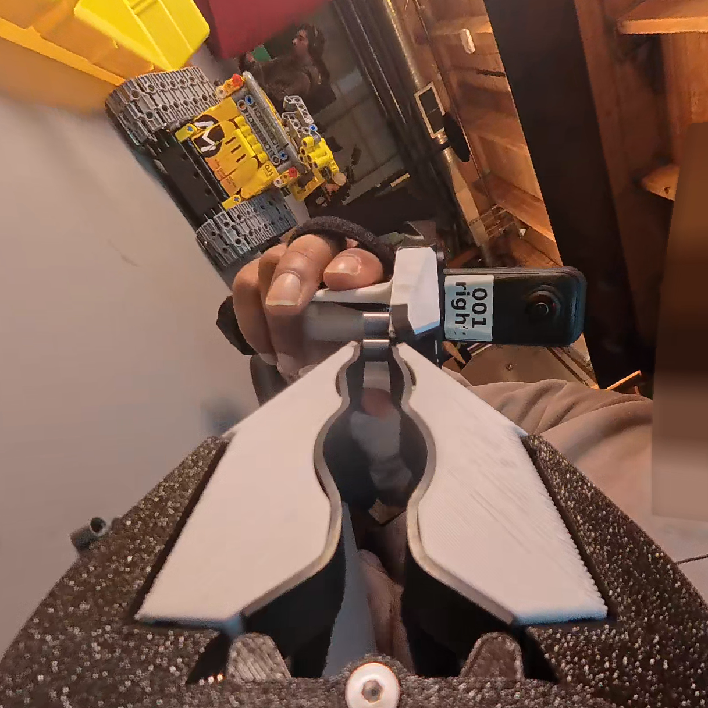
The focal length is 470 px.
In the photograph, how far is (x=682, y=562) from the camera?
25.6 cm

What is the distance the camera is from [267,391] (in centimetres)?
35.7

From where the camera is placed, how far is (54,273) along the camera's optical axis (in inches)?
9.05

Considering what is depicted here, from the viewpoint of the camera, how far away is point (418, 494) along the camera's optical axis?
8.1cm

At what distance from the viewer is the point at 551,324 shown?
26.1 cm

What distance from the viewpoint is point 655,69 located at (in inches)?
145.63

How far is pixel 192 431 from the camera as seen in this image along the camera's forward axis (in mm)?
254

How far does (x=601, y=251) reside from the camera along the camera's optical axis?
14.602ft

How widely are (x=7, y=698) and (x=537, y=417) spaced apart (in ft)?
1.426

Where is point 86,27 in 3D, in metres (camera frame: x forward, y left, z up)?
(0.324, 0.161, 0.196)

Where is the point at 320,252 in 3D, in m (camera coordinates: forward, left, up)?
(0.198, 0.012, 0.039)

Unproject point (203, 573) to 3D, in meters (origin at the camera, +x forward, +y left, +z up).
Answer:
(0.068, 0.022, -0.033)

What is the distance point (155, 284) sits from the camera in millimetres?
316
